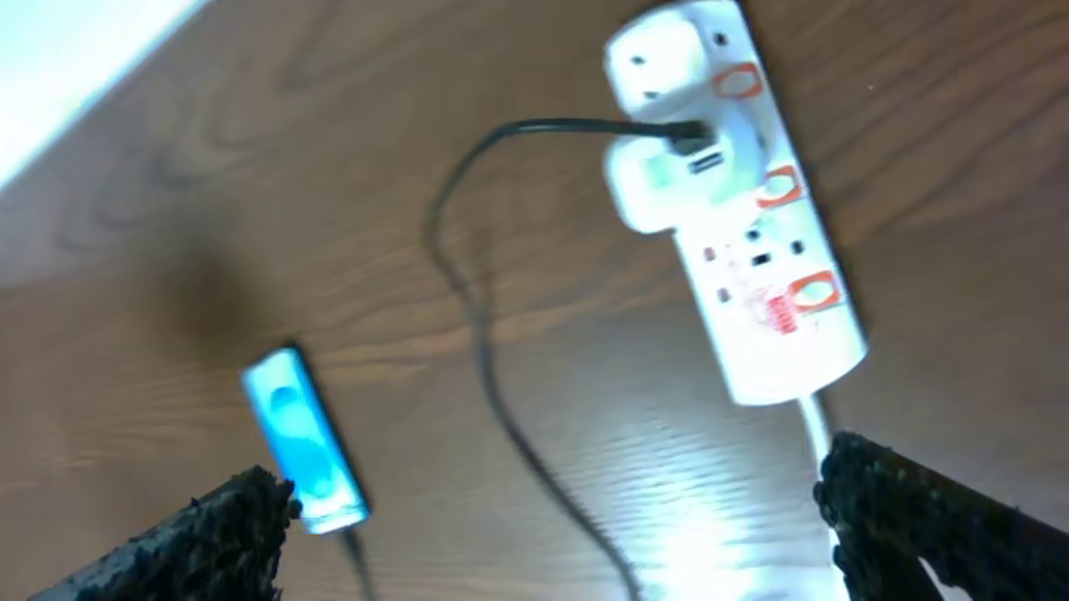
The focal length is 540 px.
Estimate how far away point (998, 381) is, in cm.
25.3
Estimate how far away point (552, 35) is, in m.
0.324
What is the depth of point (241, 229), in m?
0.465
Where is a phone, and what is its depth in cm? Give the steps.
Location: (279, 389)
Opposite edges: (265, 356), (342, 526)
Span in the image = √((342 − 265)² + (526 − 356)²) = 187 px
True span ≈ 15.7 cm
Depth = focal length × true span ÷ span in the image = 540 × 15.7 ÷ 187 = 45.3 cm
